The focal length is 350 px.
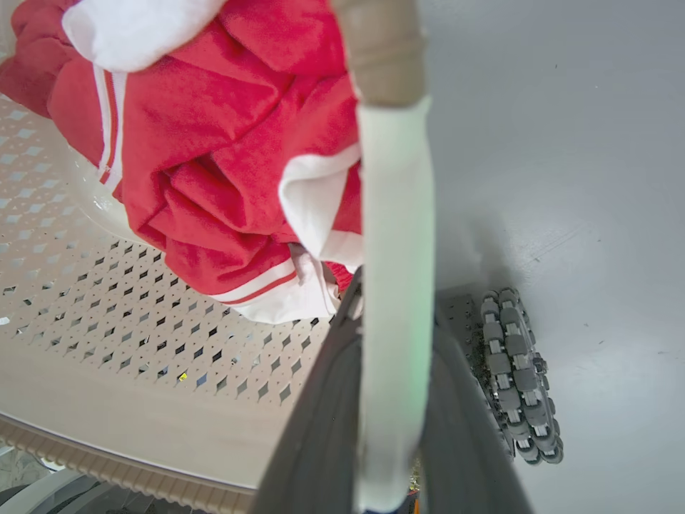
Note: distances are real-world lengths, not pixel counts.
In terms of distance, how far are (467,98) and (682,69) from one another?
0.213 m

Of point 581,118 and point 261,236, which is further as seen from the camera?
point 581,118

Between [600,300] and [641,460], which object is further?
[641,460]

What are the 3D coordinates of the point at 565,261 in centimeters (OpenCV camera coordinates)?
(27.7, 0.6, 41.1)

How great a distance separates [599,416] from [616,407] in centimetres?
3.0

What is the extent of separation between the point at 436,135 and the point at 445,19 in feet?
0.376

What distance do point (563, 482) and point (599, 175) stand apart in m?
0.578

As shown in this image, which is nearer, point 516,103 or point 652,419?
point 516,103

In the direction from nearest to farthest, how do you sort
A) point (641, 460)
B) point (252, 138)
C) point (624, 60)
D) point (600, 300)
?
1. point (252, 138)
2. point (624, 60)
3. point (600, 300)
4. point (641, 460)

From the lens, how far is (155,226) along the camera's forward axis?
18.5 centimetres

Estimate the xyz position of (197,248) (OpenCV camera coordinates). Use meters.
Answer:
(-0.073, -0.005, 0.188)

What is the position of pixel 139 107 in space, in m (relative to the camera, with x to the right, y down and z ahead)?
(-0.089, -0.066, 0.163)

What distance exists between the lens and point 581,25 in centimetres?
31.5

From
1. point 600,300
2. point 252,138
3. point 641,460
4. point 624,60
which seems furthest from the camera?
point 641,460

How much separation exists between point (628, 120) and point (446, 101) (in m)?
0.192

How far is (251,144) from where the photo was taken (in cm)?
15.9

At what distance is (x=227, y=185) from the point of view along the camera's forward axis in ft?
0.559

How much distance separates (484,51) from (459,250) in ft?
0.752

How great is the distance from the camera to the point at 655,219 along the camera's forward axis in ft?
1.184

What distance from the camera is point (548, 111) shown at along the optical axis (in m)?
0.348

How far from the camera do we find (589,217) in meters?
0.380

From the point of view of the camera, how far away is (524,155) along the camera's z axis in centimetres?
37.4

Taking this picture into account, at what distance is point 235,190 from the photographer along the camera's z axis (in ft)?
0.560
